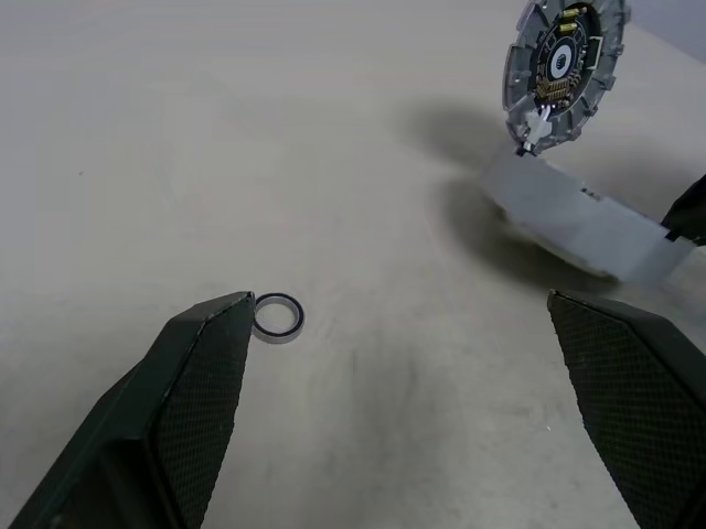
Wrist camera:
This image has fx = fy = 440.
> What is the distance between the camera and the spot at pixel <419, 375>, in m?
0.152
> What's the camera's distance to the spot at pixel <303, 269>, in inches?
6.8
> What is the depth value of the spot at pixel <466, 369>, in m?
0.156
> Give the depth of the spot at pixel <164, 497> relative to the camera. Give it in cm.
6.1
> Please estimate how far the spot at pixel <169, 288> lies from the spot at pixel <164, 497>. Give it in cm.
10.3
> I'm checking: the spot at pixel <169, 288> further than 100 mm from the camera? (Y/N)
Y.
